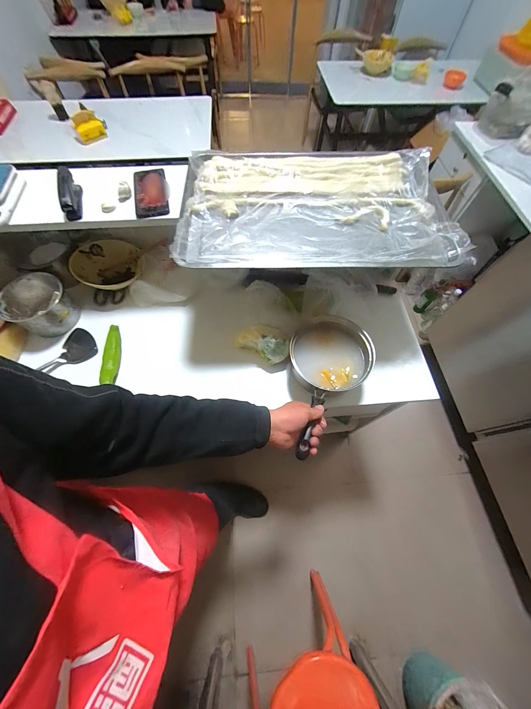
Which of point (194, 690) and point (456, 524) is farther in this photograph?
point (456, 524)

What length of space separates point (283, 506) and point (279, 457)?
0.678ft

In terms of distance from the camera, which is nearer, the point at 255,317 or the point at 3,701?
the point at 3,701

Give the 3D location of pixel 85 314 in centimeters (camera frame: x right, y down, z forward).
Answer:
(-51.4, -11.4, 74.8)

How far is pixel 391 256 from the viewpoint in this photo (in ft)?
1.744

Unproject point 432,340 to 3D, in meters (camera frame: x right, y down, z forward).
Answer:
(1.157, -0.095, 1.811)

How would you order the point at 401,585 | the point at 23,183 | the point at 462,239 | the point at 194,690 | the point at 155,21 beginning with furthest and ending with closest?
the point at 155,21, the point at 401,585, the point at 194,690, the point at 23,183, the point at 462,239

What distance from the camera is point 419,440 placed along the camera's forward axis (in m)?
1.203

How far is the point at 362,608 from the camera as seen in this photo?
1.084 meters

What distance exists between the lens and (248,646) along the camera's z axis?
3.196 ft

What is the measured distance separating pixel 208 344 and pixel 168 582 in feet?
1.799

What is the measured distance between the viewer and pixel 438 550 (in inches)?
44.33

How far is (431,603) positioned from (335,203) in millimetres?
1488

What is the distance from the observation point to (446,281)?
4.537ft

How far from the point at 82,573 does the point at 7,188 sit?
772 mm

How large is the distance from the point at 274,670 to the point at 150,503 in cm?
101.5

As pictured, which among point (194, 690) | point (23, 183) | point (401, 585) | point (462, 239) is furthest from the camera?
point (401, 585)

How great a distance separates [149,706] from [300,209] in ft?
2.463

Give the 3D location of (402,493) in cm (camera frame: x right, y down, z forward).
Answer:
(59.9, 60.7, 114.4)

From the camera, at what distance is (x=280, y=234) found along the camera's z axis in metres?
0.568

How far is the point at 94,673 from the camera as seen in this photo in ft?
0.647

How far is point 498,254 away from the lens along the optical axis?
128.3 cm

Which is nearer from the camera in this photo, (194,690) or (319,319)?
(319,319)
